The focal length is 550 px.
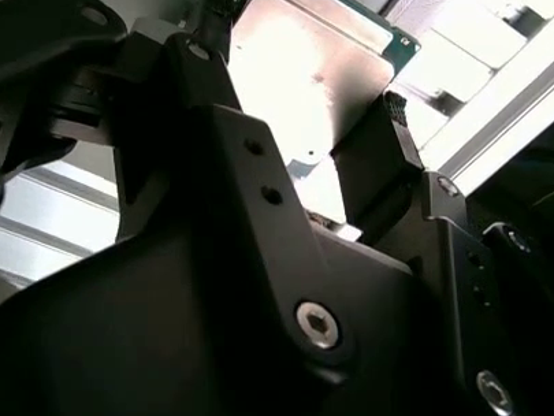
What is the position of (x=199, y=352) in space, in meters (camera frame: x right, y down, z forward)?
(-0.010, 0.018, 0.067)

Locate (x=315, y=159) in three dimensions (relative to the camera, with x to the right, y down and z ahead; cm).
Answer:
(1.2, -1.5, 16.9)

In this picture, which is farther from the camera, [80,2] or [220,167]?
[80,2]

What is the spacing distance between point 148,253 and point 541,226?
1.51 metres

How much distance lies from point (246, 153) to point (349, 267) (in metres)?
0.03

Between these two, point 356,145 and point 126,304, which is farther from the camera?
point 356,145

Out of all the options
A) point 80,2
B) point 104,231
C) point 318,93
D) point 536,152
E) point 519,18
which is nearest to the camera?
point 80,2

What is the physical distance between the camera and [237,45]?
14.3 centimetres

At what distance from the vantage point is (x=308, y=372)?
64mm

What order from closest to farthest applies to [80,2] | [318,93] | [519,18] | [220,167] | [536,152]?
[220,167], [80,2], [318,93], [519,18], [536,152]

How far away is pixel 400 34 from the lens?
0.499ft

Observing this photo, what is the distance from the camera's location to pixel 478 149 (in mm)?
231

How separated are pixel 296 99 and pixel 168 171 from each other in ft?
0.21

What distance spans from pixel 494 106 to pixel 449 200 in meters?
0.11

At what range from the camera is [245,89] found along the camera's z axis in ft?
0.49

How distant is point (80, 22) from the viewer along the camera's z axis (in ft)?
0.33

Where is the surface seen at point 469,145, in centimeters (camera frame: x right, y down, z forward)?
(8.1, -2.6, 23.0)

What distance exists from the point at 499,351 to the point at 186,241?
5.2cm

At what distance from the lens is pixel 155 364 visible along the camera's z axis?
0.06m

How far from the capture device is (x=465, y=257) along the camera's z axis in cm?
10.4

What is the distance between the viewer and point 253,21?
0.14 m

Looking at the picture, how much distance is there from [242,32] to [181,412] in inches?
4.18
